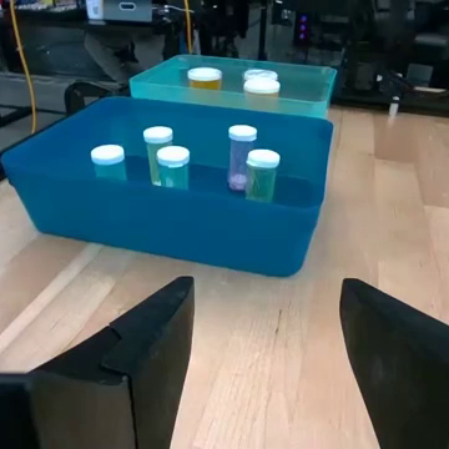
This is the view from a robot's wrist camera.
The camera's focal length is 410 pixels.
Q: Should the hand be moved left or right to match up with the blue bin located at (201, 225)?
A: left
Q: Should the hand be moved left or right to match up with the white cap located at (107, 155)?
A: left
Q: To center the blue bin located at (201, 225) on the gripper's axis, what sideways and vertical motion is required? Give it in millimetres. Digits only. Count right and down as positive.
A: (-33, 44)
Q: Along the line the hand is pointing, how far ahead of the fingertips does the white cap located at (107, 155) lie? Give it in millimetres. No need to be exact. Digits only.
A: 242
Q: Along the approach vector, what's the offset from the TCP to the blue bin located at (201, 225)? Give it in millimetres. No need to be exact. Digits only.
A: 186
